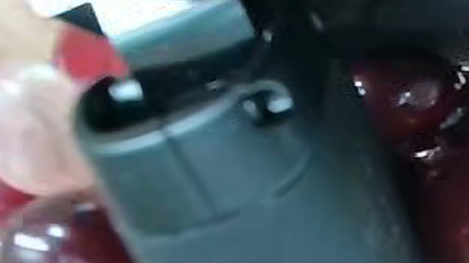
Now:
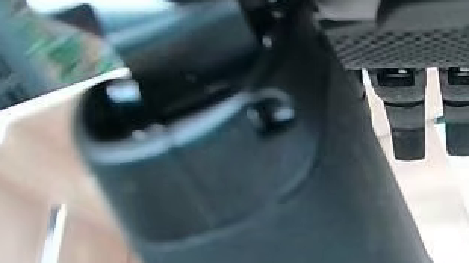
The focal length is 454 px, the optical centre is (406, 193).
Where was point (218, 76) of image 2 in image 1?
on the gripper
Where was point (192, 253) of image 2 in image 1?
on the gripper
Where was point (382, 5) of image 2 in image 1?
on the gripper
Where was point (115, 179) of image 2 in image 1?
on the gripper
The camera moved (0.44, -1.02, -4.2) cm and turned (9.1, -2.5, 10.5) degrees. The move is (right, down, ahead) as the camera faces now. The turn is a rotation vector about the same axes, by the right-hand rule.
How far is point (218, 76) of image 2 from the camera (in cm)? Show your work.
In image 1: it moves with the camera, so can't triangulate
Depth ≈ 5.5 cm
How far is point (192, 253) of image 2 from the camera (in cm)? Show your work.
In image 1: it moves with the camera, so can't triangulate
Depth ≈ 6.0 cm
